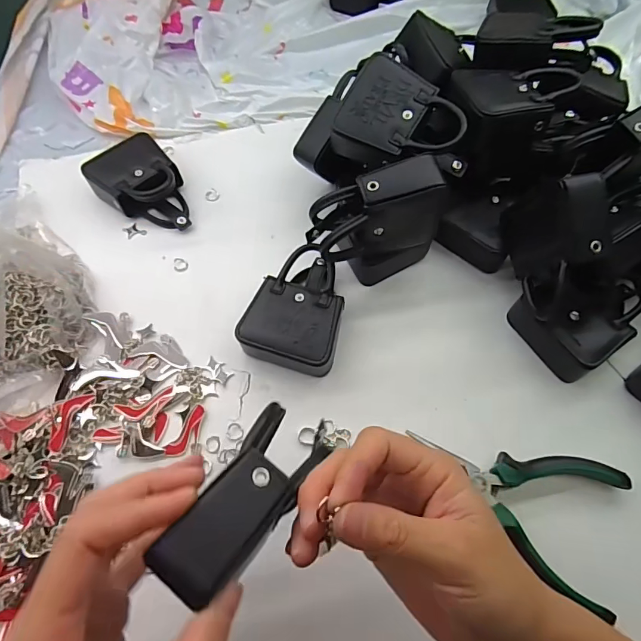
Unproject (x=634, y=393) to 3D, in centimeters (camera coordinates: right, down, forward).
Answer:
(24.9, 5.8, 33.7)

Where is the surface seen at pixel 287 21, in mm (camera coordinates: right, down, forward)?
(-45, -402, 572)

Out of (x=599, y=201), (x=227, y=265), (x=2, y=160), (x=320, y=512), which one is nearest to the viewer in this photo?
(x=320, y=512)

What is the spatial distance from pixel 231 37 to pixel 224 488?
58.1cm

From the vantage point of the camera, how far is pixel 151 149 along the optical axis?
0.425 metres

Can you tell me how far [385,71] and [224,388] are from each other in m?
0.281

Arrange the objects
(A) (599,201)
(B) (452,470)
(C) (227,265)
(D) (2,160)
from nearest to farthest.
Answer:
(B) (452,470) → (A) (599,201) → (C) (227,265) → (D) (2,160)

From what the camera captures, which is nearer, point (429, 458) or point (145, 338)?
point (429, 458)

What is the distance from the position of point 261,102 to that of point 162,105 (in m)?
0.112

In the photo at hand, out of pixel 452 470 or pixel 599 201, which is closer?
pixel 452 470

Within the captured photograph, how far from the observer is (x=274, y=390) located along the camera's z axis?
0.343 m

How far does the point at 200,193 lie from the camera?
1.443ft

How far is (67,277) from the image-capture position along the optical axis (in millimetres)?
348

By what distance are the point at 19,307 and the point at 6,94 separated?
32.0cm

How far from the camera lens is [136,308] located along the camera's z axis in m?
0.375

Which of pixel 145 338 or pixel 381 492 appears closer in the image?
pixel 381 492

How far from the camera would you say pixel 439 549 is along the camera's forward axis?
17.5 cm

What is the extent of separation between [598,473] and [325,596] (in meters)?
0.208

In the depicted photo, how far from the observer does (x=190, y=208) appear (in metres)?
0.430

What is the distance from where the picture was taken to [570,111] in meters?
0.369

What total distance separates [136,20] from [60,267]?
0.351 metres

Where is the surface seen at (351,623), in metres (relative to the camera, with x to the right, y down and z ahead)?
(0.020, 0.197, 0.275)

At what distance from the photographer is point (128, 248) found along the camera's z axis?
1.329ft
